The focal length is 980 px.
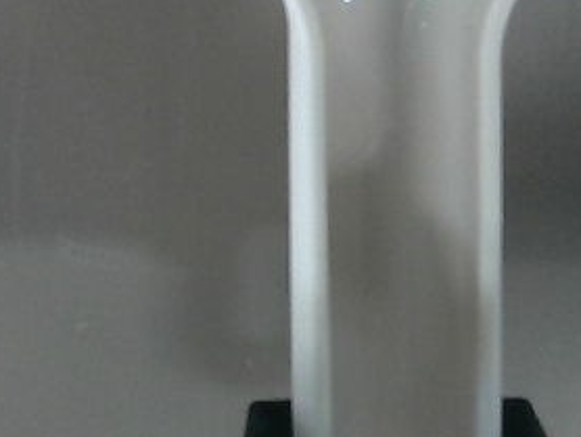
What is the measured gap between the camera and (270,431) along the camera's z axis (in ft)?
0.47

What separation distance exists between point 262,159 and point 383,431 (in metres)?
0.09

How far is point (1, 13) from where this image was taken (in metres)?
0.21

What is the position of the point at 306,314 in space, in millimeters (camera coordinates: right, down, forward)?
(2, 14, 140)

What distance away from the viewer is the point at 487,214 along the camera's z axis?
0.14 m

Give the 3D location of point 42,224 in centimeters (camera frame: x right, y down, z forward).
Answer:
(-5.5, 0.1, 21.9)

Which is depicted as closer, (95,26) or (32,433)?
(95,26)

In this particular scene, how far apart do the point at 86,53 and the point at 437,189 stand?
96mm

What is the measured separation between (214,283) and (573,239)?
84 mm

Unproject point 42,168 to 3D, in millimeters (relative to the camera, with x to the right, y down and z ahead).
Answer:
(-54, -11, 216)

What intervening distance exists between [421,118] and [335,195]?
18mm

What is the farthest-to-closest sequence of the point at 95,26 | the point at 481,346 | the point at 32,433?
the point at 32,433
the point at 95,26
the point at 481,346

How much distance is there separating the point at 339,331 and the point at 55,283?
96mm

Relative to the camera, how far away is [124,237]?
8.70 inches

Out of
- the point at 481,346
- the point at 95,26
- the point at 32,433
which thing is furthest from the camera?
the point at 32,433

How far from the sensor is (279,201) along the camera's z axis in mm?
221

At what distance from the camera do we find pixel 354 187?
0.15m

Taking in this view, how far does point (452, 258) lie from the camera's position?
14.6 centimetres

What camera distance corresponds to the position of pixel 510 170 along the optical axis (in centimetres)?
22.2

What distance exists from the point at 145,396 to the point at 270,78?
81 millimetres

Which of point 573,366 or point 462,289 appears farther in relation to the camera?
point 573,366

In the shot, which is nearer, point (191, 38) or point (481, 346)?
point (481, 346)

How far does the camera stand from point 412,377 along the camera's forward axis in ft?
0.49
